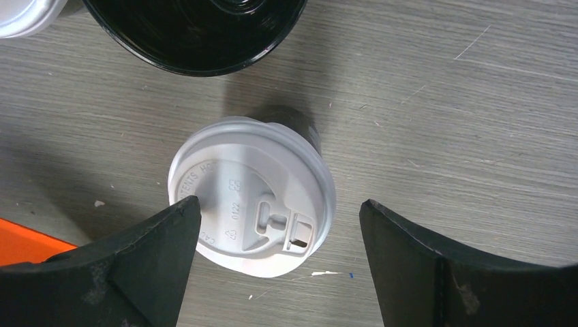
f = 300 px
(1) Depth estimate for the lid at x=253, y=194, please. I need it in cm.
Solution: About 13.9 cm
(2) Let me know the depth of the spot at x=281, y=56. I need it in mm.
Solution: About 211 mm
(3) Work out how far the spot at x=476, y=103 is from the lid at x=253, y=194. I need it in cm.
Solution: About 18.9 cm
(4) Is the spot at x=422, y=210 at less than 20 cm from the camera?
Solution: No
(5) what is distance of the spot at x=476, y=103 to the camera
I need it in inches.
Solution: About 8.7 in
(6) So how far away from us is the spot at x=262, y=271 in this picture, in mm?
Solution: About 162 mm
